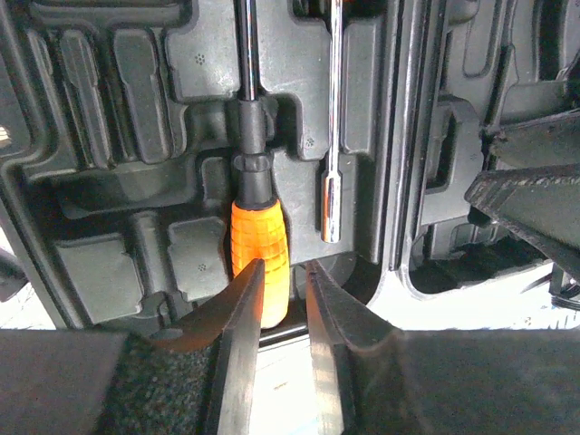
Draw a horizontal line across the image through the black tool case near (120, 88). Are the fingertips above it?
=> No.
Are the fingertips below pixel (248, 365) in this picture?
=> No.
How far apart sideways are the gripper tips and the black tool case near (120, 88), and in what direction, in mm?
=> That's 52 mm to the left.
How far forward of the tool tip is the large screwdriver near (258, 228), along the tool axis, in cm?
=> Approx. 0.7 cm.
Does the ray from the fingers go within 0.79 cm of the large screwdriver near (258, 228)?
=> no
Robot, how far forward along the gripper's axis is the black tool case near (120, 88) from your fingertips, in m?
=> 0.025 m or so.
